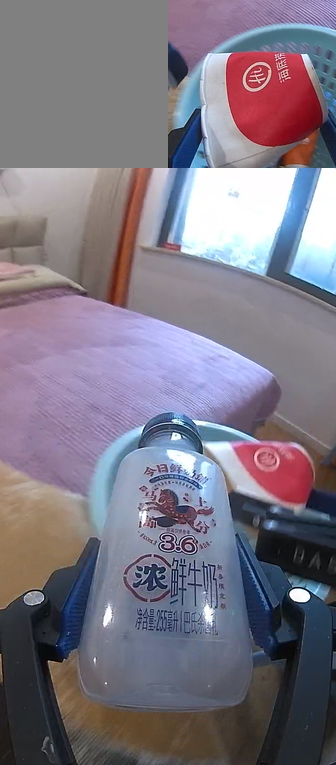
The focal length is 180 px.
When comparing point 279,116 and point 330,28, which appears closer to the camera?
point 279,116

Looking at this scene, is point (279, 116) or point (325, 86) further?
point (325, 86)

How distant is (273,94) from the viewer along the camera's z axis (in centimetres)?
10.0

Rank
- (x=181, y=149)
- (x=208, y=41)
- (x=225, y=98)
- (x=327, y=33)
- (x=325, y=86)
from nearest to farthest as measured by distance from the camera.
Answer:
(x=181, y=149) → (x=225, y=98) → (x=327, y=33) → (x=325, y=86) → (x=208, y=41)

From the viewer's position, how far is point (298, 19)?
524mm

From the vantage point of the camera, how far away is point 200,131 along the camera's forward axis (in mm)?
107

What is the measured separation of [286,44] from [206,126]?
8.01 inches

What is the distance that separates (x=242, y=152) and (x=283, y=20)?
1.671ft

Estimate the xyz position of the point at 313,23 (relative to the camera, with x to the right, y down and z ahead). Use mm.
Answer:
(185, -180, 501)

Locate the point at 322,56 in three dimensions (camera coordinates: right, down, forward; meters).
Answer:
(0.110, -0.041, 0.263)

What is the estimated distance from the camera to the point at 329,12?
0.519 meters

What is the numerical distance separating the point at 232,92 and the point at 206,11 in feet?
2.161

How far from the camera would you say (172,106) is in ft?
0.679

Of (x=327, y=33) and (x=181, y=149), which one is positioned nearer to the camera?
(x=181, y=149)

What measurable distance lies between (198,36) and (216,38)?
0.253 feet

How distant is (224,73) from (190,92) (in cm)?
11.5

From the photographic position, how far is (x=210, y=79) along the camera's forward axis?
120mm

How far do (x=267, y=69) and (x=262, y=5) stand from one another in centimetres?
56.8

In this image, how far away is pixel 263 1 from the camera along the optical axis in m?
0.621

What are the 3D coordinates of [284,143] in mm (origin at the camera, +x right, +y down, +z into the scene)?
(18, 33, 95)

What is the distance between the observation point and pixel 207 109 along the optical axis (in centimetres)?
11.0

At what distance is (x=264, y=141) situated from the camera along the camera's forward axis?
0.095 metres

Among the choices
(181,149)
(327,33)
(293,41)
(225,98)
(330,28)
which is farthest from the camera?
(330,28)
